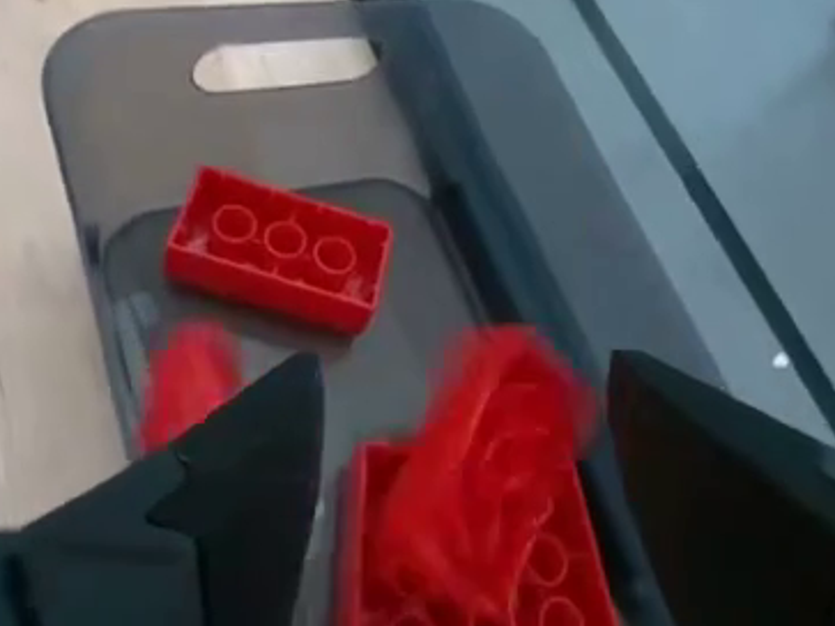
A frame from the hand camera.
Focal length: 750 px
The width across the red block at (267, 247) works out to 3.5 centimeters.
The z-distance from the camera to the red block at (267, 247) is 21.4 centimeters.
